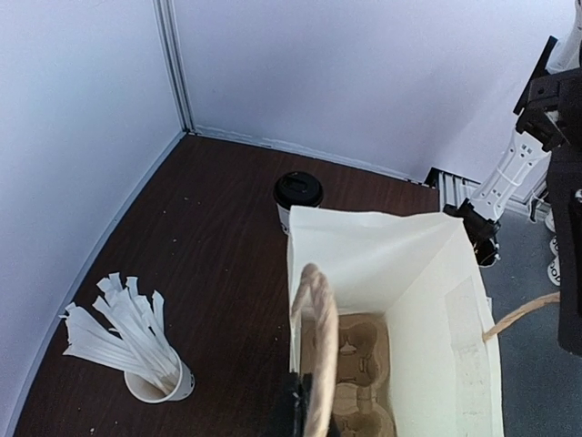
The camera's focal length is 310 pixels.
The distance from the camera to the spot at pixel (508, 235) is six hundred thirty-five millimetres.
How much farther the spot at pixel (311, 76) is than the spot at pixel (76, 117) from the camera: one hundred eighty-one millimetres.
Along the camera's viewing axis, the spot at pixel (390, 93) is six hundred nineteen millimetres out.
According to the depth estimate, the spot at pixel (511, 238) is six hundred thirty millimetres from the camera.
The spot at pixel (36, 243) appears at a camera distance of four hundred twenty-nine millimetres.
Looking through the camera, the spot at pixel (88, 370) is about four hundred thirty-one millimetres away.
